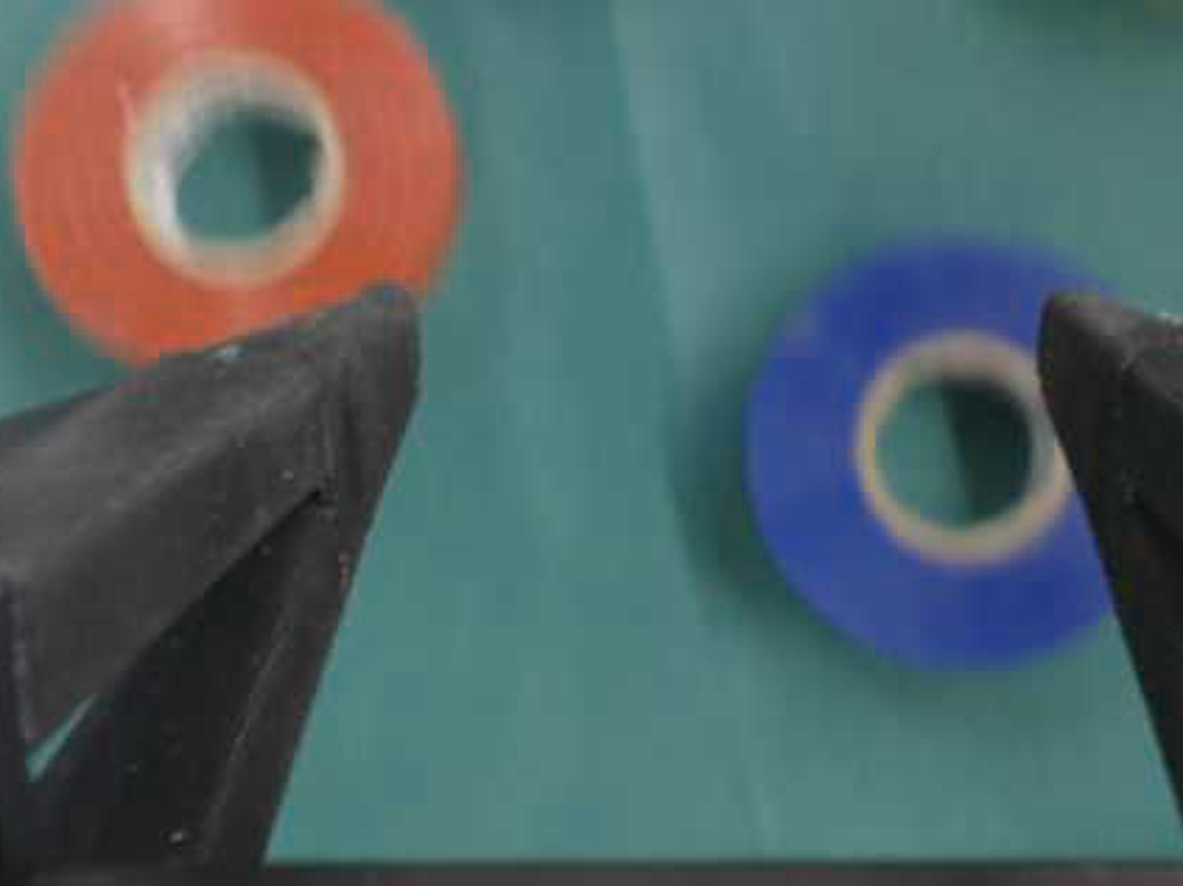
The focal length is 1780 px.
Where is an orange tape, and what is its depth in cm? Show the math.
Location: (222, 32)
Opposite edges: (16, 197), (439, 92)
Span in the image = √((439 − 16)² + (197 − 92)²) = 436 px
Real span ≈ 7.4 cm
Distance = focal length × real span / span in the image = 1780 × 7.4 / 436 = 30.2 cm
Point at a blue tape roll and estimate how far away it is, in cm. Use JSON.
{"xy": [938, 596], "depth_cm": 29.6}
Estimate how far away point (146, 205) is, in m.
0.31
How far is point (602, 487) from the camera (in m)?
0.32
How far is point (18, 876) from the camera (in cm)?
9.3
